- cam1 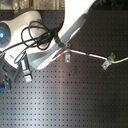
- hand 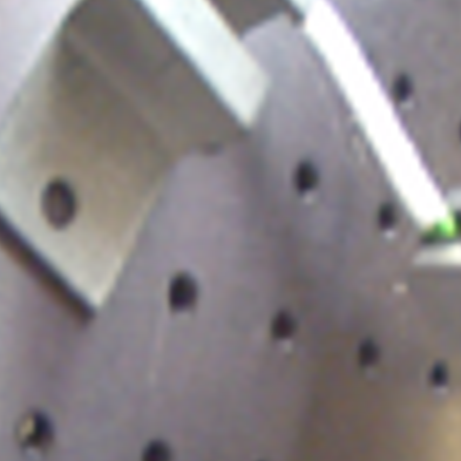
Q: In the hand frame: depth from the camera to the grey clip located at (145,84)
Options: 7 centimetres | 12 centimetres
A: 12 centimetres
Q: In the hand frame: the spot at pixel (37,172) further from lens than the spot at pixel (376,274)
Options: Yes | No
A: No
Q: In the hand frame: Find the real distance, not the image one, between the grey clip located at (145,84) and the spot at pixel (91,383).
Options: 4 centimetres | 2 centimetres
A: 4 centimetres
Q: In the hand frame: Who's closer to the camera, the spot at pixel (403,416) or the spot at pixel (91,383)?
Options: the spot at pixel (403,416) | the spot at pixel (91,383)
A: the spot at pixel (91,383)
